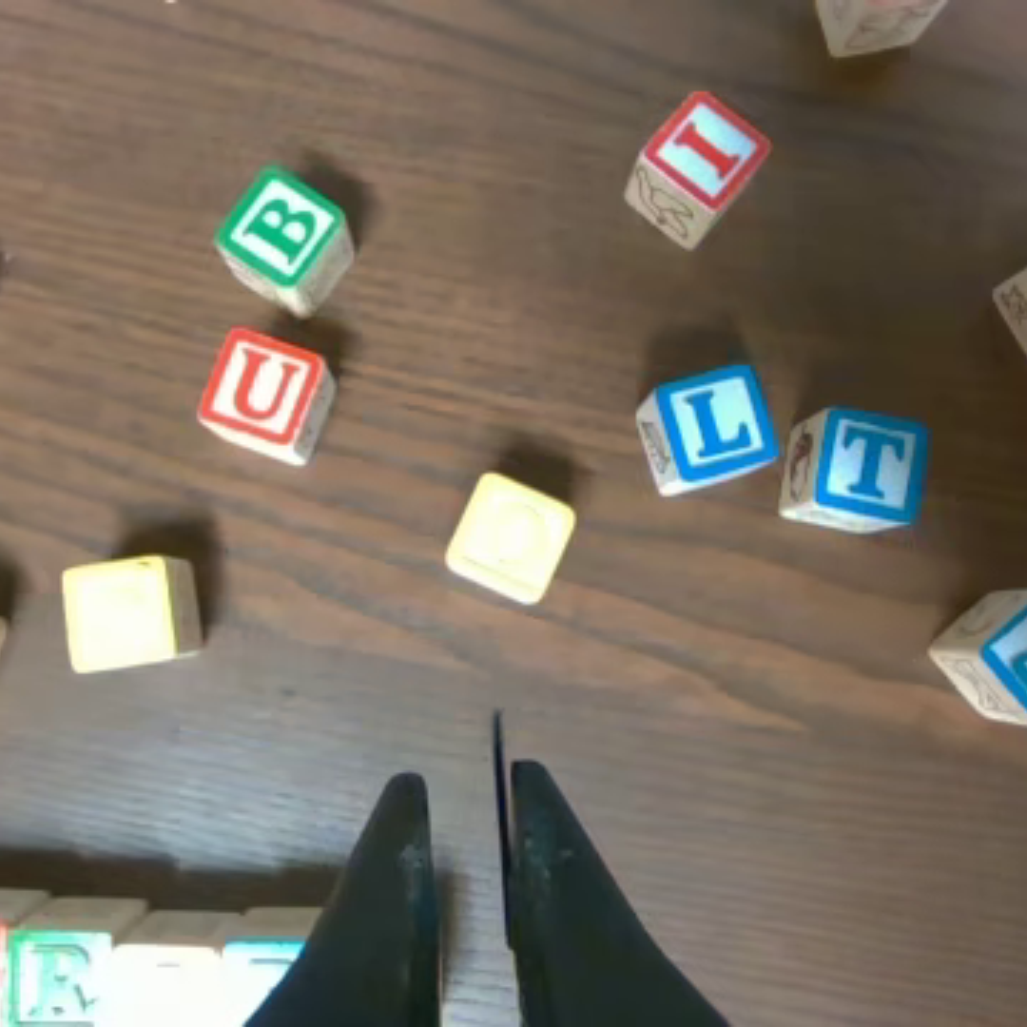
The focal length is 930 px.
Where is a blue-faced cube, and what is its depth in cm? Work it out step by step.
Position in the image: (857, 469)
Edges: (844, 528), (864, 412)
Size in the image = √((864 - 844)² + (528 - 412)²) = 118 px
Actual size ≈ 3.4 cm
Depth = focal length × actual size / size in the image = 930 × 3.4 / 118 = 26.8 cm
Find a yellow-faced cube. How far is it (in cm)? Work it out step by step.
Position in the image: (514, 532)
Edges: (462, 517), (558, 560)
Size in the image = √((558 - 462)² + (560 - 517)²) = 105 px
Actual size ≈ 3.0 cm
Depth = focal length × actual size / size in the image = 930 × 3.0 / 105 = 26.6 cm
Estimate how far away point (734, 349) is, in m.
0.303
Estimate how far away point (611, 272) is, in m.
0.306
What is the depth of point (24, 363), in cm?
30.4
